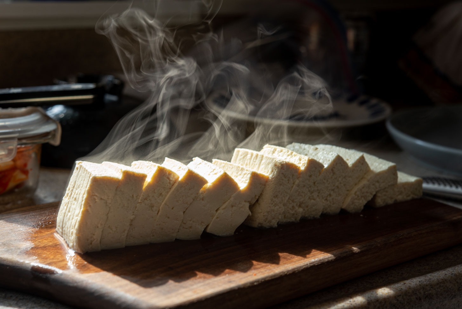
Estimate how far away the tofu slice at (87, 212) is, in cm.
115.0
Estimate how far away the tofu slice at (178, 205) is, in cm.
117.9
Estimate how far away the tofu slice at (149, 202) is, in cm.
117.2
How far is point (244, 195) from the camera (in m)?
1.204
